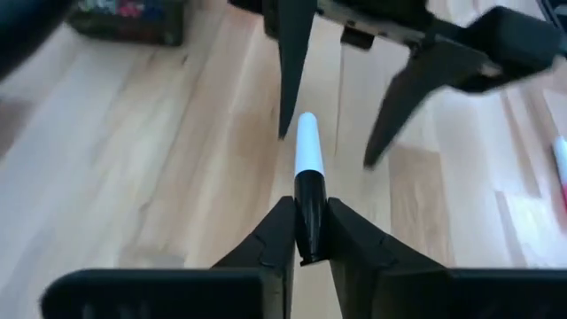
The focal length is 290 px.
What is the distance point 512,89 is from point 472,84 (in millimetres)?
154

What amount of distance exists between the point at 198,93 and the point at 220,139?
0.048 metres

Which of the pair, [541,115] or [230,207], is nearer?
[230,207]

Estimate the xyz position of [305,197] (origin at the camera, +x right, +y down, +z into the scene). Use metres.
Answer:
(0.007, 0.012, 0.102)

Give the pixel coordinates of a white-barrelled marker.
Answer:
(308, 155)

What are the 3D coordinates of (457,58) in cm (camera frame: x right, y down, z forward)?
(8.7, -5.3, 14.4)

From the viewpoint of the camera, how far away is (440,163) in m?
0.235

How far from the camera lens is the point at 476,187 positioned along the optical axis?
228 mm

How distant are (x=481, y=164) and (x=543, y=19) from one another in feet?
0.956

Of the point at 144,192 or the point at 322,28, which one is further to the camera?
the point at 322,28

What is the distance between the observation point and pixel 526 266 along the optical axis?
20.2 centimetres

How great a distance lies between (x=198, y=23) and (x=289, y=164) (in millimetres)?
168

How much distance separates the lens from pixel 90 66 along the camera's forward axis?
0.227 m

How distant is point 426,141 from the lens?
243 mm

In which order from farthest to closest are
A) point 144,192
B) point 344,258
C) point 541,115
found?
point 541,115 → point 144,192 → point 344,258

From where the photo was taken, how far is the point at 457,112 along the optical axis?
0.872ft

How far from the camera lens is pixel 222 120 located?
0.222m

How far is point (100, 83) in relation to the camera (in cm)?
22.1
